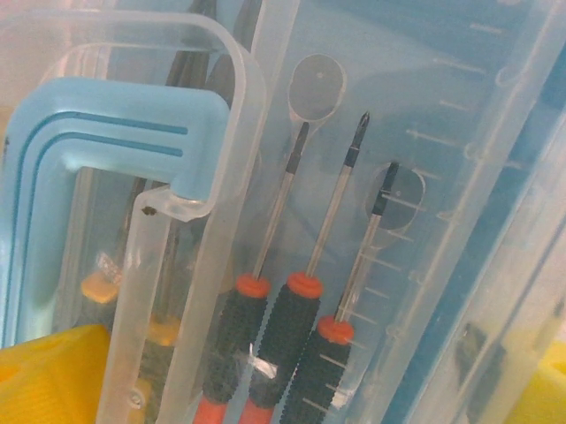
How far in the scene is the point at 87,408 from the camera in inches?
3.24

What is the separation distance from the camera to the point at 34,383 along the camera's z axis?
66 mm

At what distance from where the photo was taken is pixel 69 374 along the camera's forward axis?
0.251 ft

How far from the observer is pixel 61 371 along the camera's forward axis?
7.4 cm

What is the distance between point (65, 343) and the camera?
0.079 metres

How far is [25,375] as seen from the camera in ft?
0.218
